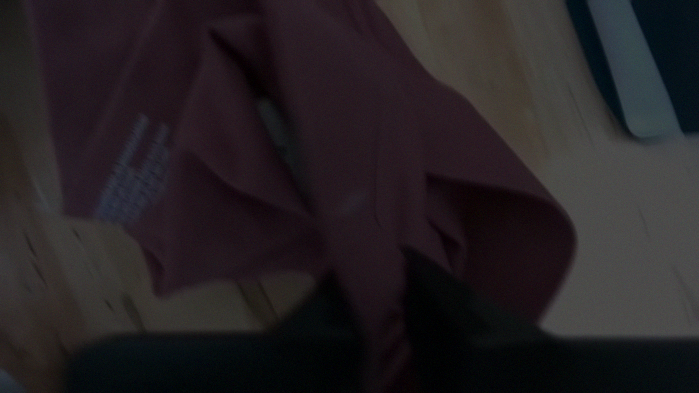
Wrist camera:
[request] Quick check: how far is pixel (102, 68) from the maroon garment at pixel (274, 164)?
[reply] about 55 millimetres
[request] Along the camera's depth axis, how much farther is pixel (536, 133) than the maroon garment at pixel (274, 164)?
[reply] about 82 millimetres
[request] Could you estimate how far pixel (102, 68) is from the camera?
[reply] about 95 millimetres
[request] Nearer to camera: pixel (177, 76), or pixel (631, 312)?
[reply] pixel (177, 76)
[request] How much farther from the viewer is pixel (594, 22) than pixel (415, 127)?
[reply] about 56 millimetres
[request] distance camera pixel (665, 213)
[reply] about 191 millimetres
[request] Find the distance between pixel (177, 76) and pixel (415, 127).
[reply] about 71 millimetres
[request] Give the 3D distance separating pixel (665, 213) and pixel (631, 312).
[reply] about 58 millimetres
